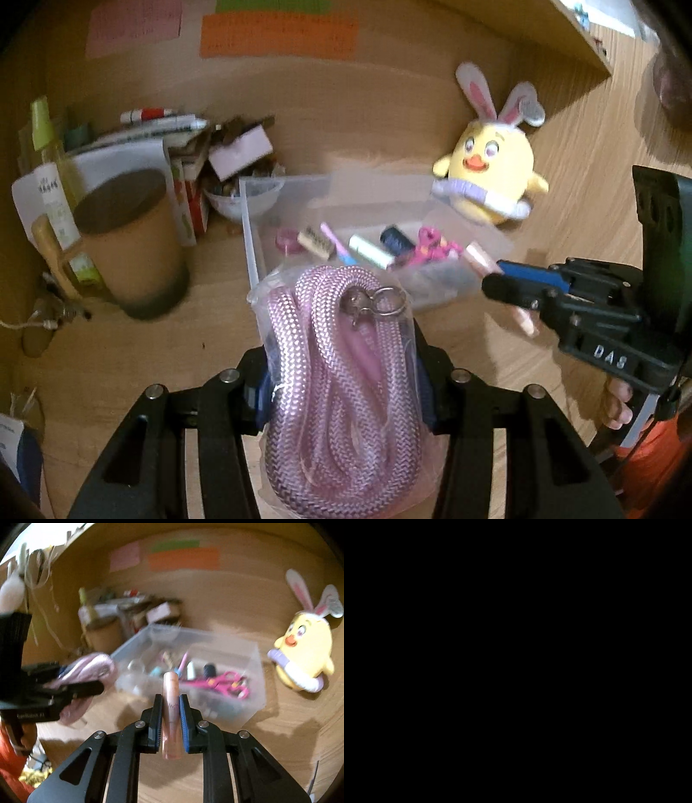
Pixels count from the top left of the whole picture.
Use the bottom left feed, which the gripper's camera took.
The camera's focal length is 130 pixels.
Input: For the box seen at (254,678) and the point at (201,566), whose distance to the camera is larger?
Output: The point at (201,566)
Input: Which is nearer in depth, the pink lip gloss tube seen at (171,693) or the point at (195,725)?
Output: The point at (195,725)
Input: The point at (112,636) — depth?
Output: 302 mm
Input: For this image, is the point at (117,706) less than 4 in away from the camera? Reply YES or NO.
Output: NO
